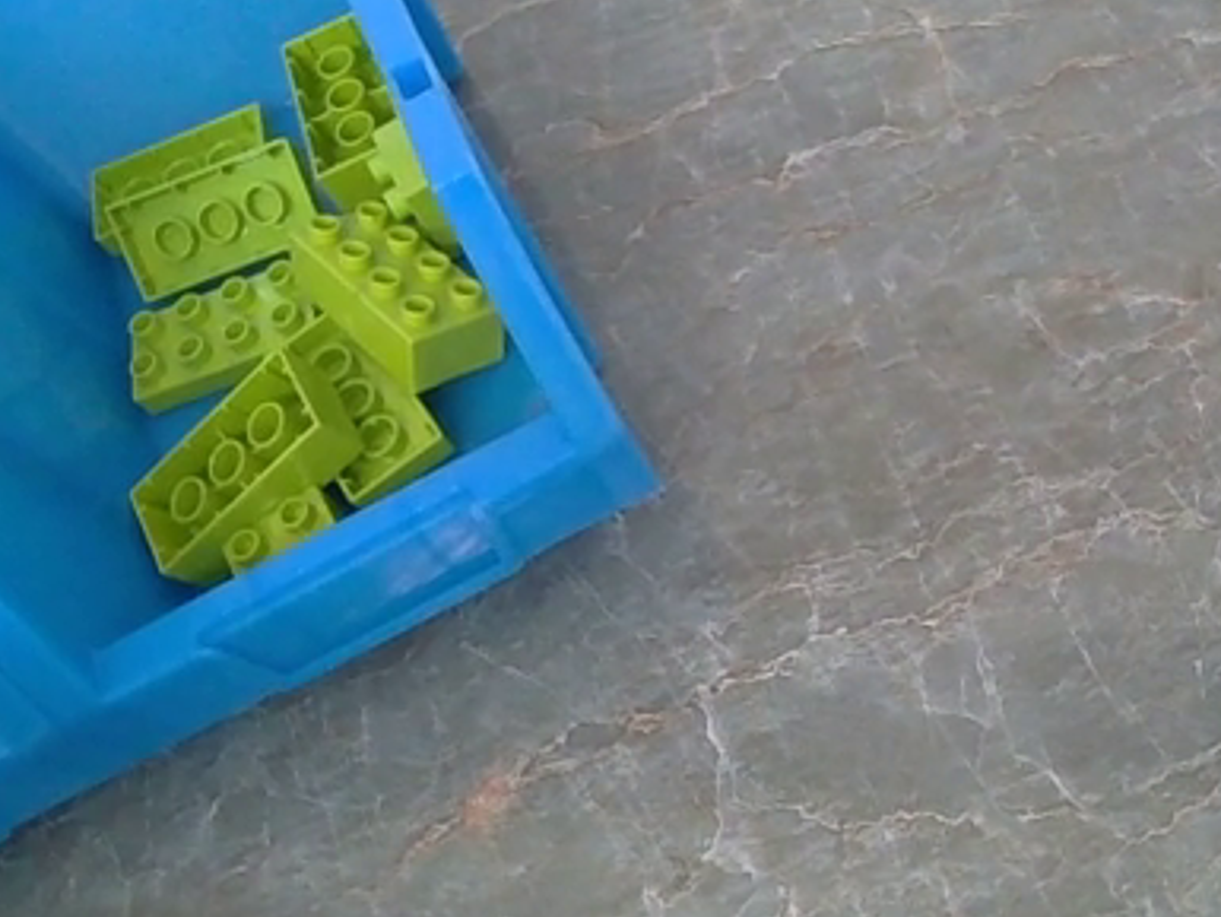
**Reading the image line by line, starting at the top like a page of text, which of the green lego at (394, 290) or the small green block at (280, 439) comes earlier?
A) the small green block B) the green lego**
B

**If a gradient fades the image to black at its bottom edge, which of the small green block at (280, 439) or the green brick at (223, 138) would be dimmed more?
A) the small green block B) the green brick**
A

